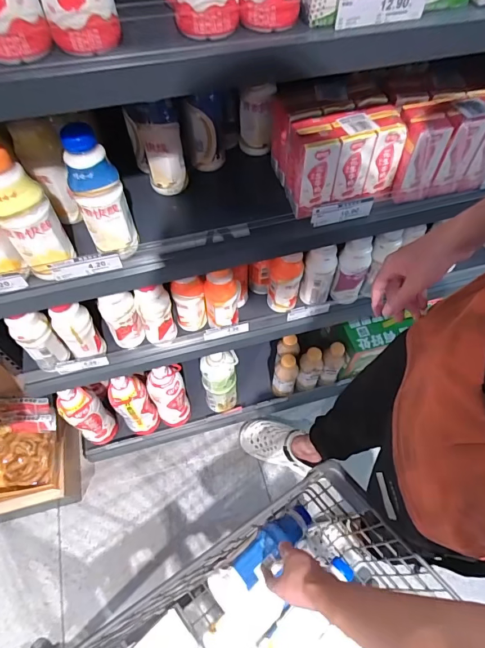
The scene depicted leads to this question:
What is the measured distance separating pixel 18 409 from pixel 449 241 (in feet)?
3.498

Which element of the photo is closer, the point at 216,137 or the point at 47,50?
the point at 47,50

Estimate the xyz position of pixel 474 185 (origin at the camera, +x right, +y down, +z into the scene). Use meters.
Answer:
(0.409, -0.244, 0.696)

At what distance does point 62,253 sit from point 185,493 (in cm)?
86.4

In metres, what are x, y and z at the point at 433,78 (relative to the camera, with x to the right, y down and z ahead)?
(0.316, -0.405, 0.654)

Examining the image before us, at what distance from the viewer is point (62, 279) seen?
1.977ft

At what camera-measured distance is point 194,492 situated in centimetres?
118.7

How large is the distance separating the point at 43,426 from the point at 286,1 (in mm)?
1043

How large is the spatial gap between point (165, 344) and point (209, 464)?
1.796 feet

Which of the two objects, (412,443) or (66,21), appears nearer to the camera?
(66,21)

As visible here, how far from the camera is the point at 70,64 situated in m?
0.376

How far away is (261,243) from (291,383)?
1.875 ft

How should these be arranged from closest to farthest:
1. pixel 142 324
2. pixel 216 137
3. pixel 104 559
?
pixel 216 137 → pixel 142 324 → pixel 104 559

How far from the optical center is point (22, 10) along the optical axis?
0.344 m

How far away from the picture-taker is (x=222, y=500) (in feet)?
3.871

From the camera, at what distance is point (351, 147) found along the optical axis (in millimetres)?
590

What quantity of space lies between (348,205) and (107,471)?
3.474 feet

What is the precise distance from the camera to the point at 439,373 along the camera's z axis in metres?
0.400

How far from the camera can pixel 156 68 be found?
387mm

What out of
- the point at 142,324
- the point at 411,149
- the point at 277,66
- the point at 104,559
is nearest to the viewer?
the point at 277,66

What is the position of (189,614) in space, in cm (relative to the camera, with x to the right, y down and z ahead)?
(-9.0, 48.9, 66.7)

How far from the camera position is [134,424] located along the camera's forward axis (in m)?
1.062

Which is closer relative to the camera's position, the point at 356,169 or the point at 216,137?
the point at 356,169
